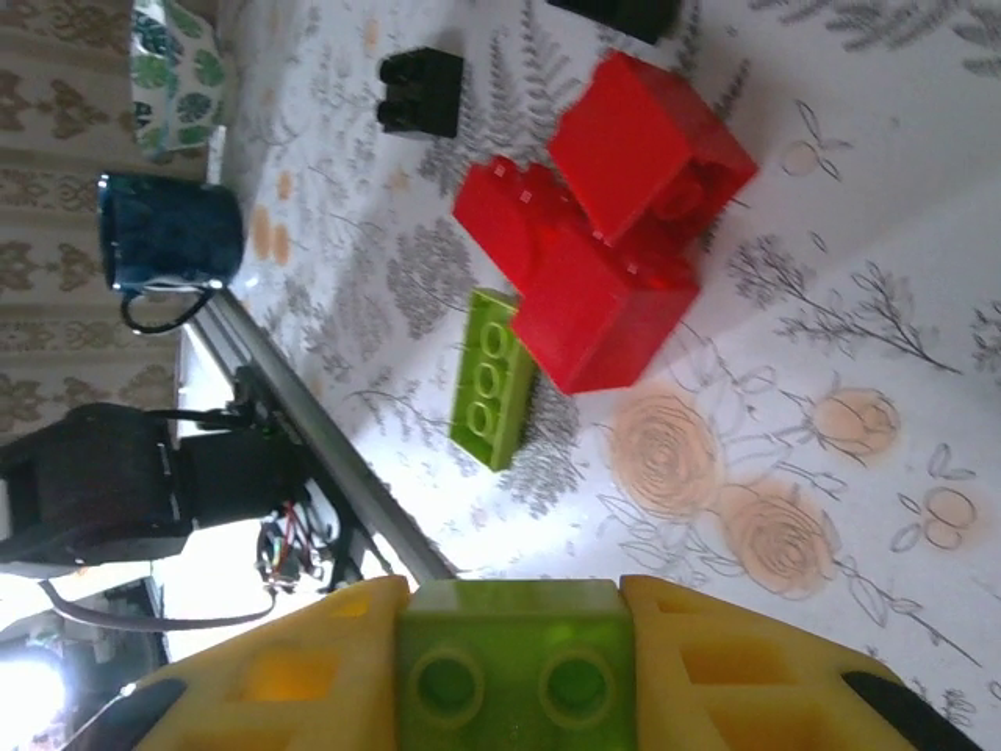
By the rule that equal-sized things look smaller with distance, which of two equal-sized objects at these positions would seem largest, the flat lime lego at (493, 376) or the lime green lego at (516, 673)? Answer in JSON.
=> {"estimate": "the lime green lego"}
Does the flat lime lego at (493, 376) miss out on being the more distant of it and the lime green lego at (516, 673) from the lens? Answer in JSON.
=> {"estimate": "no"}
